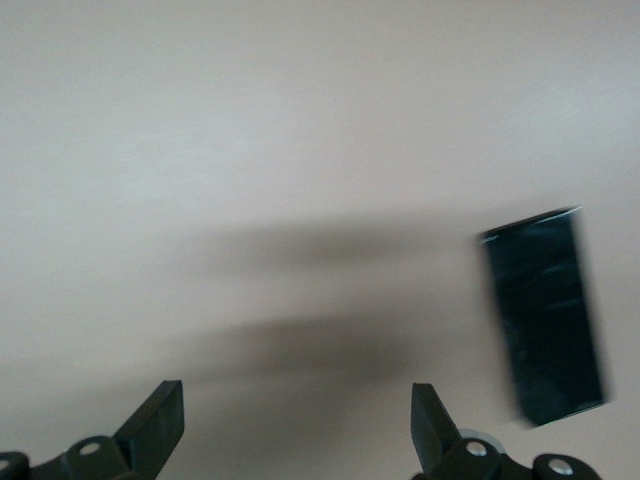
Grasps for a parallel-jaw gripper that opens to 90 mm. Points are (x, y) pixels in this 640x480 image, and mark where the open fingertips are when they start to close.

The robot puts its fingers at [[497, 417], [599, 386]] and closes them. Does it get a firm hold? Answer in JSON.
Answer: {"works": false, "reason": "off_balance"}

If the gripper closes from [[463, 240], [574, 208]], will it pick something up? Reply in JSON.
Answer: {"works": false, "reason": "off_balance"}

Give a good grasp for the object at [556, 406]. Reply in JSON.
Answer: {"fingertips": [[487, 337], [593, 299]]}

